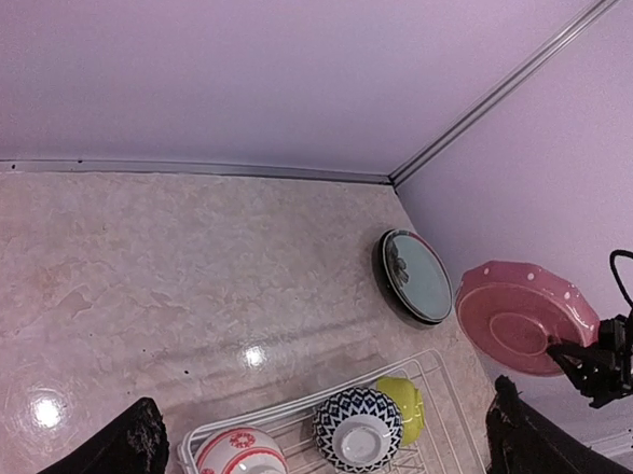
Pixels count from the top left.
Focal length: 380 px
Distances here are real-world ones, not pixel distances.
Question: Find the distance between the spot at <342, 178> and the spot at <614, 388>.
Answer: 70.0 centimetres or so.

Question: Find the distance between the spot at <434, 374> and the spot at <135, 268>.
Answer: 56.9 centimetres or so.

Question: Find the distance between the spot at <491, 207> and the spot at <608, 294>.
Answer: 35.8 centimetres or so.

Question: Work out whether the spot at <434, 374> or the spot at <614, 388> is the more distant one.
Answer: I'd go with the spot at <434, 374>.

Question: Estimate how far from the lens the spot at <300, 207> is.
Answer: The depth is 70.9 centimetres.

